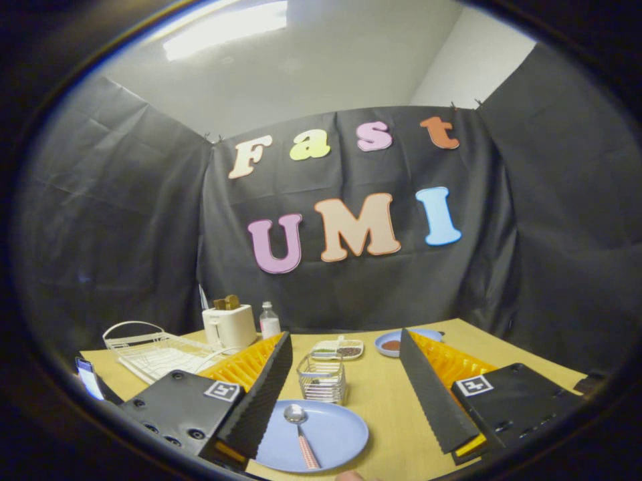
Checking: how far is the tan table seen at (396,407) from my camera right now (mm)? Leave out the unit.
245
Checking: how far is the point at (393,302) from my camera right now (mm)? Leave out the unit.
864
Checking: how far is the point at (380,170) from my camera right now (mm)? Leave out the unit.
998
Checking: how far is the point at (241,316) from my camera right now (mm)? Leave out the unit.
673
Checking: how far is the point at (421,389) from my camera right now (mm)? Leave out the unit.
81
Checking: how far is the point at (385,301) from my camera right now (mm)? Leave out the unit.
880
